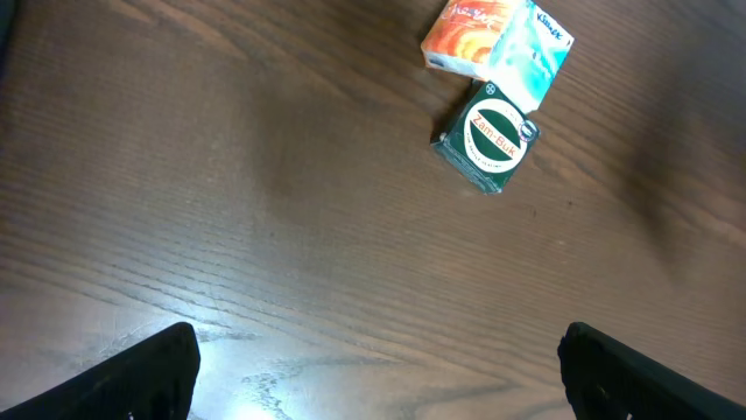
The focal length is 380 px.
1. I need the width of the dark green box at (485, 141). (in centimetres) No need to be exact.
6 cm.
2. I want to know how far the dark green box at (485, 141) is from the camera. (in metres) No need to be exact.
0.28 m.
